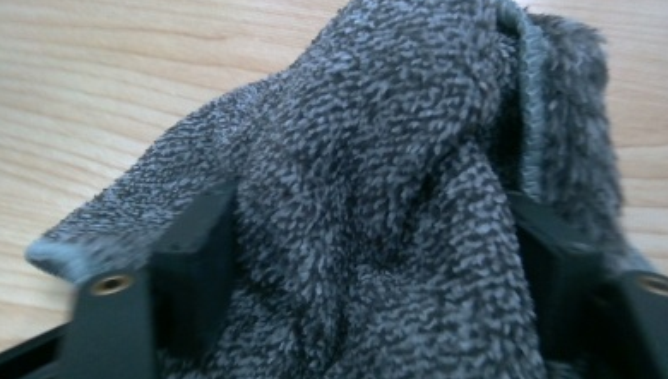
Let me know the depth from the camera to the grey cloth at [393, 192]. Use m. 0.075
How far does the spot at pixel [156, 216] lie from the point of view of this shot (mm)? 91
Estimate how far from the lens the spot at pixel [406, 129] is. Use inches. 2.9
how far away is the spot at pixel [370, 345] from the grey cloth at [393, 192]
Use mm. 29
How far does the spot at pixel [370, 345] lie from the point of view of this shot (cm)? 6.9
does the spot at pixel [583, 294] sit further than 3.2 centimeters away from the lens Yep
